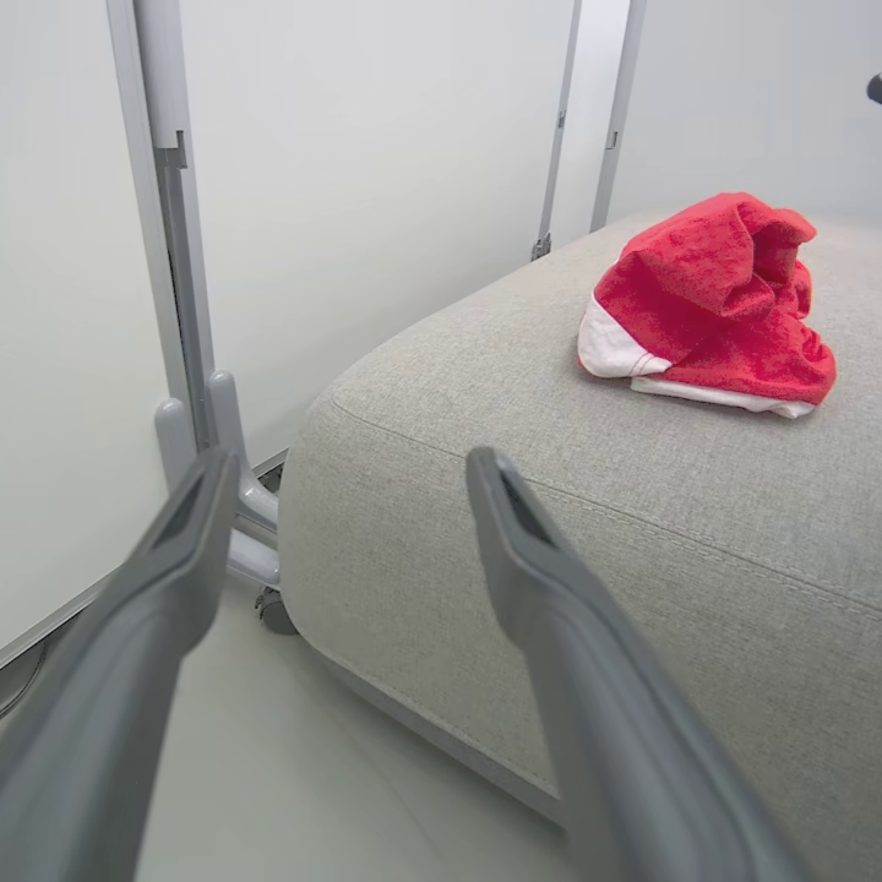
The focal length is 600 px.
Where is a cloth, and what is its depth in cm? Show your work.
Pixel: (691, 326)
Edge pixels: (699, 400), (734, 193)
Span in the image = sqrt((734 - 699)^2 + (400 - 193)^2) = 210 px
Actual span ≈ 12.4 cm
Distance = focal length * actual span / span in the image = 600 * 12.4 / 210 = 35.4 cm
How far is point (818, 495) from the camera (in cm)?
30.9
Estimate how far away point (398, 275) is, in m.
0.979
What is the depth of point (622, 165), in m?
1.352
